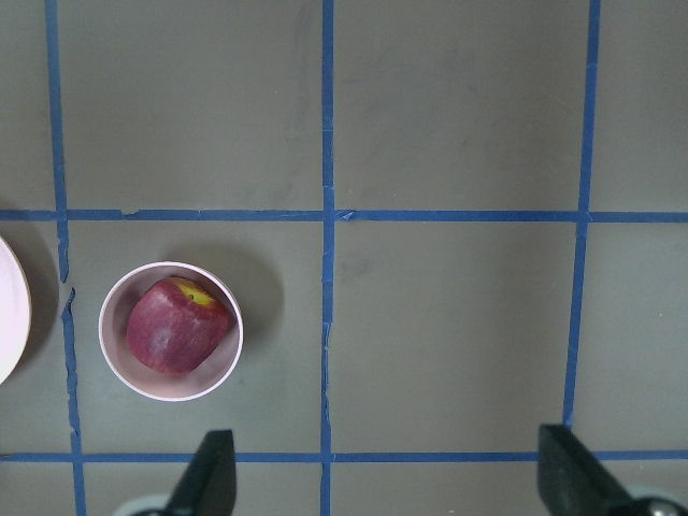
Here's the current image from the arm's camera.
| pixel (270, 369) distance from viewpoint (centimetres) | 47.7 |
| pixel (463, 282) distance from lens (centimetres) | 46.8 |
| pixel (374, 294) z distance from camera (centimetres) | 46.8 |
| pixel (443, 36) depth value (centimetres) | 43.7 |
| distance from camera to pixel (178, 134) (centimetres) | 44.4 |
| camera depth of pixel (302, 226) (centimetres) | 45.8 |
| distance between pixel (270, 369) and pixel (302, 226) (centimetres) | 14.1 |
